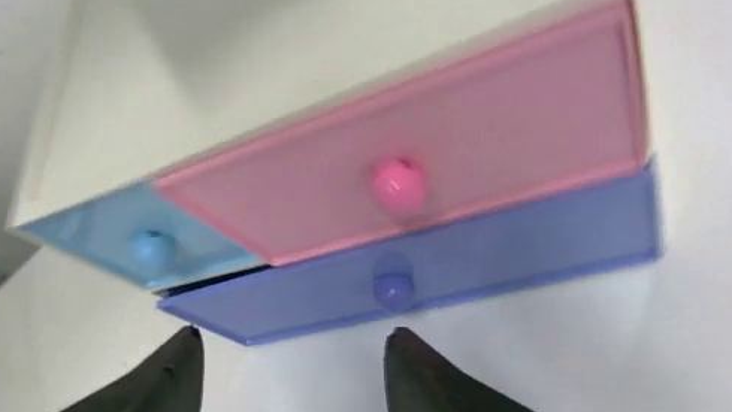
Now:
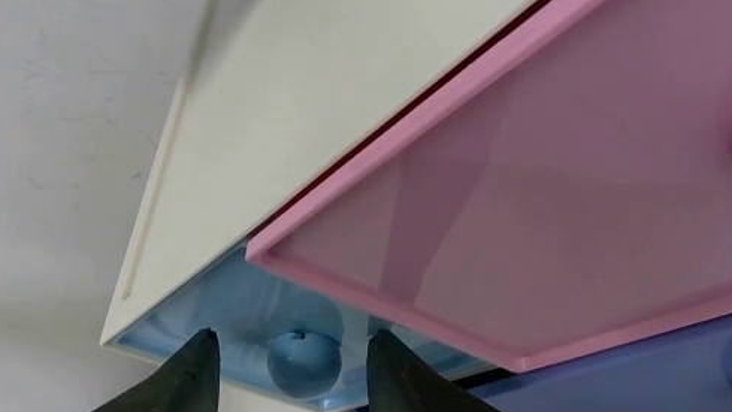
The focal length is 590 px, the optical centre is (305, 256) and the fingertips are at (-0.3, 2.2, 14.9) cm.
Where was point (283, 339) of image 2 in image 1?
[142, 237]
